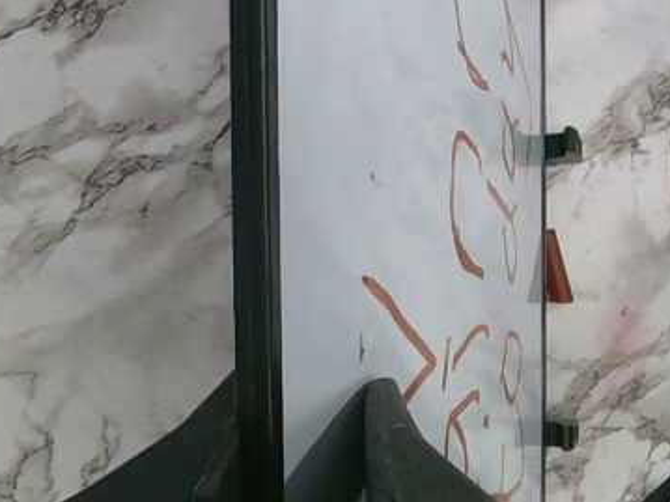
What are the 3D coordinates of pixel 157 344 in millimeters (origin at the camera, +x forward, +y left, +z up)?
(315, 77, -41)

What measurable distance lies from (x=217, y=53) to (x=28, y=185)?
99 mm

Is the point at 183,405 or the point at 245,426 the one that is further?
the point at 183,405

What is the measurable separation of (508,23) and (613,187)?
166 millimetres

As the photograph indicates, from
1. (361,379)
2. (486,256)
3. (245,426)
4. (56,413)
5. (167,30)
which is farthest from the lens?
(167,30)

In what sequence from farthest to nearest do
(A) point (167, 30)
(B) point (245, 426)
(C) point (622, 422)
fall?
(C) point (622, 422)
(A) point (167, 30)
(B) point (245, 426)

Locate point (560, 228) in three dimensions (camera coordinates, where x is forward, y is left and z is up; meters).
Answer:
(0.408, -0.126, 0.012)

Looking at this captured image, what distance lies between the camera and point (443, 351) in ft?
0.636

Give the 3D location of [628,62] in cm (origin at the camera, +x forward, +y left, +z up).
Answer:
(42.9, -17.0, 10.9)

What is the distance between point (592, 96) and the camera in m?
0.419

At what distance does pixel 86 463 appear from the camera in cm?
30.2

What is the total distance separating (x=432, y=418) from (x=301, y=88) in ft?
0.321

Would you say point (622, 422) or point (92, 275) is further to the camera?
point (622, 422)

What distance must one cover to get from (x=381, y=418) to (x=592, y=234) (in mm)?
332

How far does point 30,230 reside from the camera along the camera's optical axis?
29.8 cm

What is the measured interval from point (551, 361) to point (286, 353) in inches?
12.74

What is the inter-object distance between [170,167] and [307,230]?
0.701ft

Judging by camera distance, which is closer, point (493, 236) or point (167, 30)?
point (493, 236)

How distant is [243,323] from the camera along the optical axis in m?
0.105

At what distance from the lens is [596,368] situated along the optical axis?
414 millimetres

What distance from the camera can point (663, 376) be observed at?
0.434 m

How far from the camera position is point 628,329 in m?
0.424

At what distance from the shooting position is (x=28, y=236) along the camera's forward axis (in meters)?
0.298
